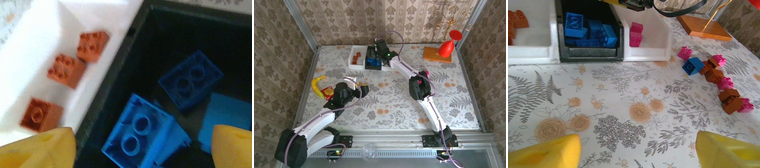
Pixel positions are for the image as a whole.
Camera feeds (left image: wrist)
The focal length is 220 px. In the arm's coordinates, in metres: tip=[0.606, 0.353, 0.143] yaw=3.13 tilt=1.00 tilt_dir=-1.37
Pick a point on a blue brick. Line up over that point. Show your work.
Blue brick: at (142, 135)
Going straight down, the gripper lands at: (180, 156)
Offset right in the image ≈ -0.020 m
Offset up in the image ≈ 0.012 m
Image right, in the arm's axes = (cos(yaw), sin(yaw)) = (cos(3.13), sin(3.13)) = (-1.000, 0.012)
Image up, in the arm's axes = (-sin(yaw), cos(yaw)) = (-0.012, -1.000)
Move = offset right * image right + offset up * image up = -0.020 * (-1.000, 0.012) + 0.012 * (-0.012, -1.000) = (0.020, -0.012) m
Goal = tip + move = (0.606, 0.353) + (0.020, -0.012) = (0.626, 0.341) m
Distance to move = sqrt(0.020^2 + (-0.012)^2) = 0.023 m
Lined up before the move (within 0.02 m)? 0.023 >= 0.02, so no
